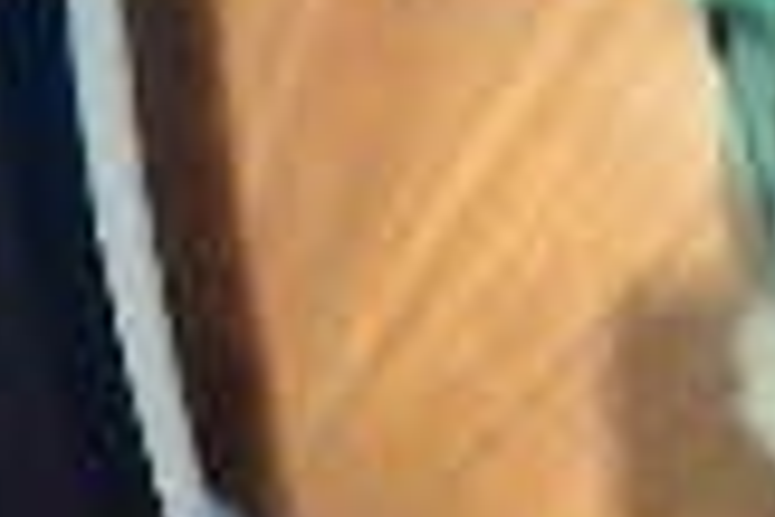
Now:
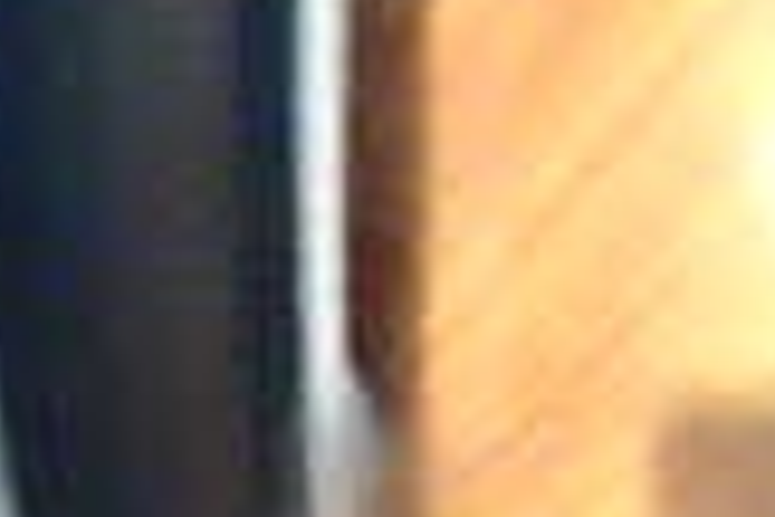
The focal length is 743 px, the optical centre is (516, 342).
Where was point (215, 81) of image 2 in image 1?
[9, 288]
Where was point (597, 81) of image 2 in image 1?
[393, 211]
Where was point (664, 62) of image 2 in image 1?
[452, 191]
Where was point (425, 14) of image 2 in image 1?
[231, 139]
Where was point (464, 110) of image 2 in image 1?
[279, 237]
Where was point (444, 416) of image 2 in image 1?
out of view
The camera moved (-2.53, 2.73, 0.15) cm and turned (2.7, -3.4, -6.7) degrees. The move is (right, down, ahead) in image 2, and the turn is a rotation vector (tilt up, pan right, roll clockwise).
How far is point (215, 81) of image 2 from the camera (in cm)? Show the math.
Match in image 1: (9, 288)
Lens distortion: too large to triangulate
Depth ≈ 10.4 cm
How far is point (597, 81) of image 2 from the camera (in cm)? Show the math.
Match in image 1: (393, 211)
Lens distortion: too large to triangulate
Depth ≈ 12.6 cm
